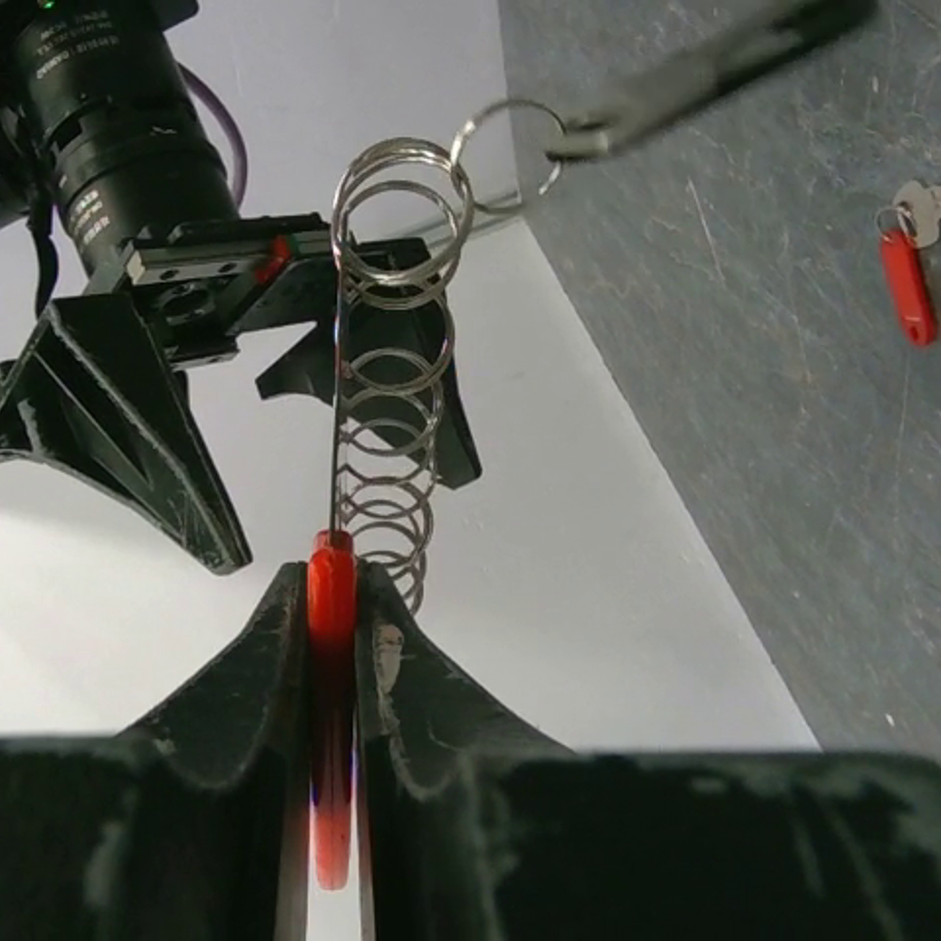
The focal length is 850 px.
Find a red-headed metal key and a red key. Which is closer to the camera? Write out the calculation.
Red-headed metal key: at (330, 573), depth ≈ 12.4 cm
Red key: at (902, 263), depth ≈ 33.0 cm
Depths: 12.4 < 33.0
Answer: red-headed metal key
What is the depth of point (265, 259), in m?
0.26
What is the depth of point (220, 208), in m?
0.28
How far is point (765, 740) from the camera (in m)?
0.68
